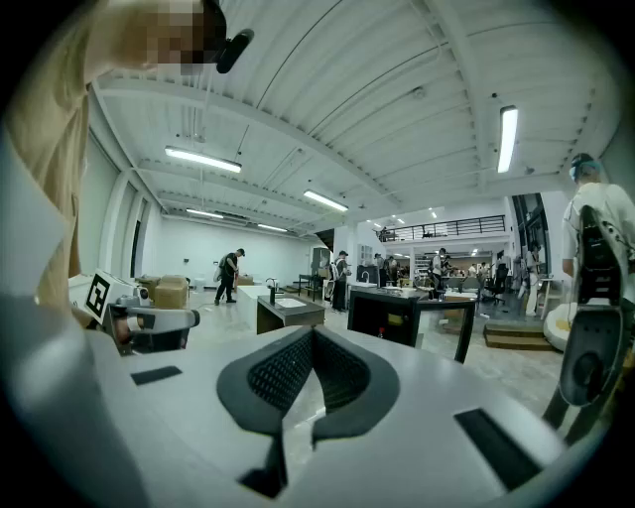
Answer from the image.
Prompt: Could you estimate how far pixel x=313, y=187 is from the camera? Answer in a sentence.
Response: Pixel x=313, y=187 is at a depth of 10.7 ft.

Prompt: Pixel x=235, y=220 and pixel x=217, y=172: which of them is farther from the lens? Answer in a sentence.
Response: Between pixel x=235, y=220 and pixel x=217, y=172, the greater distance from the camera belongs to pixel x=235, y=220.

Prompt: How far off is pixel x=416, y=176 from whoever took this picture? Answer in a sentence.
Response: The z-distance from the camera to pixel x=416, y=176 is 7.8 ft.

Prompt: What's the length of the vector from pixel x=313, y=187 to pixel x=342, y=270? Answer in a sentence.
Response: distance from pixel x=313, y=187 to pixel x=342, y=270 is roughly 7.2 ft

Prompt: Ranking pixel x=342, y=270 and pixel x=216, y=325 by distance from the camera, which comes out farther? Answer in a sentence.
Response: Between pixel x=342, y=270 and pixel x=216, y=325, the one lying at greater depth is pixel x=342, y=270.

